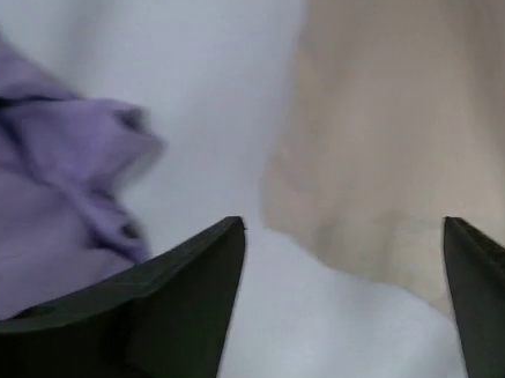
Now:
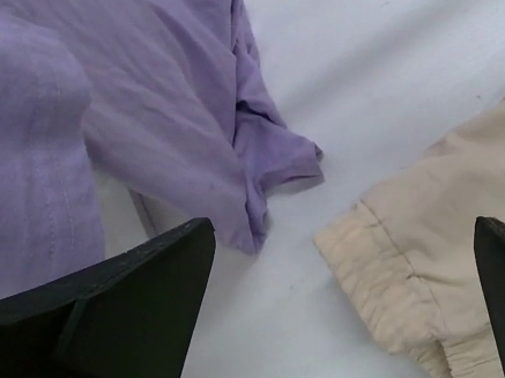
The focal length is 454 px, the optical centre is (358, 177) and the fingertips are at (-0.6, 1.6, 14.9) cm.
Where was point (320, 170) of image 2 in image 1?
[147, 137]
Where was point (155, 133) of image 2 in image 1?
out of view
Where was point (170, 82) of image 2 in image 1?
out of view
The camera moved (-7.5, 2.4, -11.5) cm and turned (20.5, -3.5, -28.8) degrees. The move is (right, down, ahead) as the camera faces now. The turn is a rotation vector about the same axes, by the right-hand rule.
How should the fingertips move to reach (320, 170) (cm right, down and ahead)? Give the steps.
Same point in image 1: (147, 137)
Lens distortion: small
With the camera's turn undone = (147, 137) rotated by (-20.5, 3.5, 28.8) degrees = (184, 205)
Disparity in x = 184 − 320 = -136 px
Pixels from centre = 184 − 358 = -174 px
Depth = (focal length × move right − pixels from centre × move ahead) / disparity = (454 × (-7.5) − (-174) × (-11.5)) / (-136) = (-3405 − 2001) / (-136) = -5406 / (-136) = 39.8 cm
Right of the camera = (x − centre x) × depth / focal length = (320 − 358) × 39.8 / 454 = -3.3 cm
Down from the camera = (y − centre y) × depth / focal length = (170 − 177) × 39.8 / 454 = -0.6 cm
Offset = (right, down, depth) − fingertips = (-3.3, -0.6, 39.8) − (-0.6, 1.6, 14.9) = (-2.7, -2.2, 24.9) cm
If I closed now, would that point be between the fingertips? no
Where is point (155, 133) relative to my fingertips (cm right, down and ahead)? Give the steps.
Same point in image 1: out of view, so can't triangulate
Depth ≈ 27.1 cm
Right of the camera = (x − centre x) × depth / focal length = (155 − 358) × 27.1 / 454 = -12.1 cm
Down from the camera = (y − centre y) × depth / focal length = (133 − 177) × 27.1 / 454 = -2.6 cm
Offset = (right, down, depth) − fingertips = (-12.1, -2.6, 27.1) − (-0.6, 1.6, 14.9) = (-11.5, -4.2, 12.2) cm
If I closed now, would that point be between the fingertips? no
